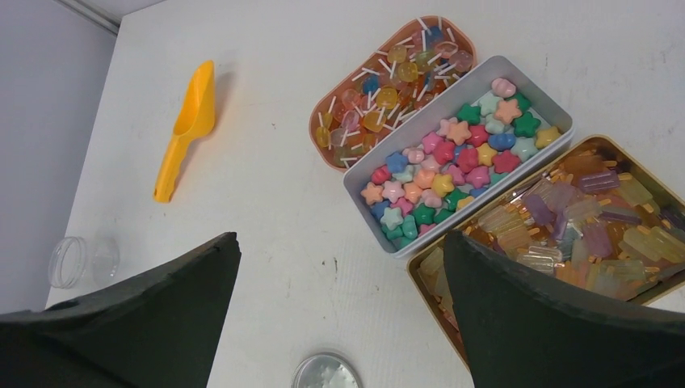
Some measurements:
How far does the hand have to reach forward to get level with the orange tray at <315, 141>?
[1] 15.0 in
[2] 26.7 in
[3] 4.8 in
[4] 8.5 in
4
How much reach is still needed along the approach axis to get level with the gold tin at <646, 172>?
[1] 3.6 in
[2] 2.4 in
1
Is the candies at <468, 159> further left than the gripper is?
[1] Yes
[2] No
2
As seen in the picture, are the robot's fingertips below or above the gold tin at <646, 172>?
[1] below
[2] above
1
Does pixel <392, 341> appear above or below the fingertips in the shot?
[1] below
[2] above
1
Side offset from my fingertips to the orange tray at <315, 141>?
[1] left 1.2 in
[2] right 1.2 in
1
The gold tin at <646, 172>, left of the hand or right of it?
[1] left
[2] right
2
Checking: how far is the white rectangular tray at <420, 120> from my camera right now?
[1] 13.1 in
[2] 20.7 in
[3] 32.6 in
1
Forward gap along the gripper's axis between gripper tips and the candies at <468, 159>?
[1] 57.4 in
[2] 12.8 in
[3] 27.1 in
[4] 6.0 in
4
